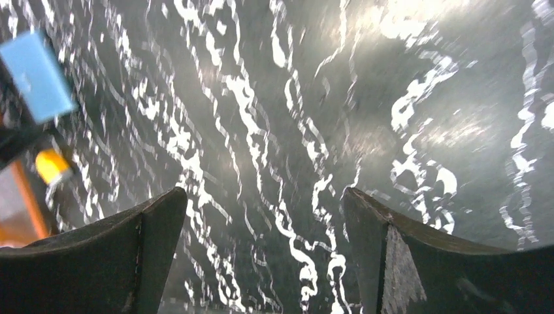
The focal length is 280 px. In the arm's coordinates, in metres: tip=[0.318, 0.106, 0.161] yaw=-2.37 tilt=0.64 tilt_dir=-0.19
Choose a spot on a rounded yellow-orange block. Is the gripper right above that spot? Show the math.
Rounded yellow-orange block: at (52, 166)
Where the gripper would land: (325, 128)
Error right in the image: about -0.421 m
Error up in the image: about -0.096 m
Image right, in the arm's axes = (cos(yaw), sin(yaw)) = (cos(-2.37), sin(-2.37)) = (-0.717, -0.697)
Image up, in the arm's axes = (-sin(yaw), cos(yaw)) = (0.697, -0.717)
Move = error right * image right + error up * image up = -0.421 * (-0.717, -0.697) + (-0.096) * (0.697, -0.717) = (0.235, 0.362) m
Goal = tip + move = (0.318, 0.106) + (0.235, 0.362) = (0.553, 0.468) m
Distance to move = sqrt(0.235^2 + 0.362^2) = 0.432 m
Lined up (within 0.02 m)? 0.432 >= 0.02, so no
